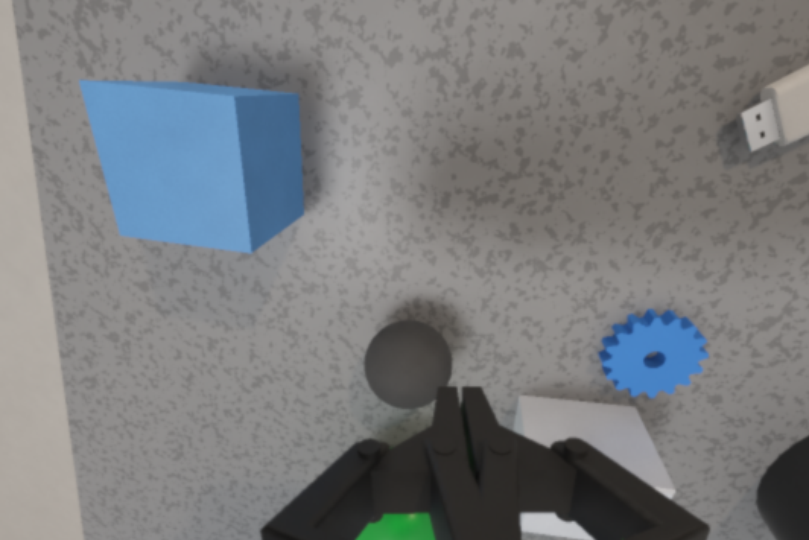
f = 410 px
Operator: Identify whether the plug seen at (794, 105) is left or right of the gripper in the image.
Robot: Right
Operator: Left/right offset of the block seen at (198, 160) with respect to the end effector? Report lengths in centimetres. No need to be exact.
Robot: Left by 8 centimetres
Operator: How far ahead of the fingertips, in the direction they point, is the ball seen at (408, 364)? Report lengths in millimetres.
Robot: 54 millimetres
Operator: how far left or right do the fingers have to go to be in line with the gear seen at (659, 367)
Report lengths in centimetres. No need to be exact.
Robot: Right by 10 centimetres
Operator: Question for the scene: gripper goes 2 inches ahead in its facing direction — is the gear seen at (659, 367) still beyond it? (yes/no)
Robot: Yes
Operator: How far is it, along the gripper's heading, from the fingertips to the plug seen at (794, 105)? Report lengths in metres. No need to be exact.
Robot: 0.05 metres
